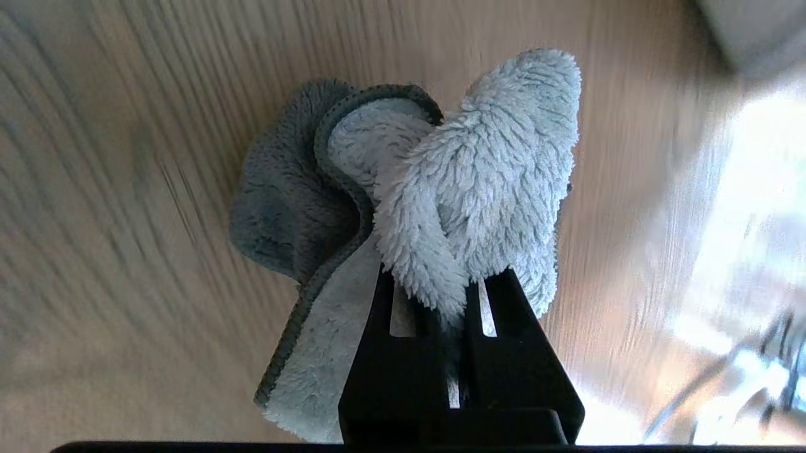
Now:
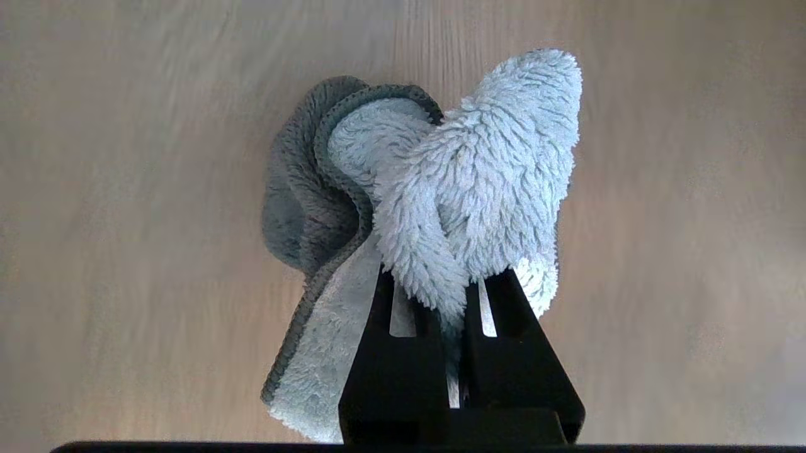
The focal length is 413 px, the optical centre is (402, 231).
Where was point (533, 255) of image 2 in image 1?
on the gripper
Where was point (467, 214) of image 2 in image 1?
moved
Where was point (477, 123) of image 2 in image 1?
moved
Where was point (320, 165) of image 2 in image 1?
moved
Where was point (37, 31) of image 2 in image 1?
out of view
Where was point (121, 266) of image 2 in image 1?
out of view
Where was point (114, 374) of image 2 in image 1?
out of view
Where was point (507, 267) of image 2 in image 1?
on the gripper
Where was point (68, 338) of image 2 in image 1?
out of view
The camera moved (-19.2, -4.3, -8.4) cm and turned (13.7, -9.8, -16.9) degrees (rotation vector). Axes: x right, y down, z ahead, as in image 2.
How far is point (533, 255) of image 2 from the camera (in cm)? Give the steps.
Match in image 1: it moves with the camera, so can't triangulate
Depth by eye ≈ 10.8 cm
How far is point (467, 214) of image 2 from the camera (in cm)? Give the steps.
Match in image 1: it moved, so can't triangulate
Depth by eye ≈ 9.7 cm
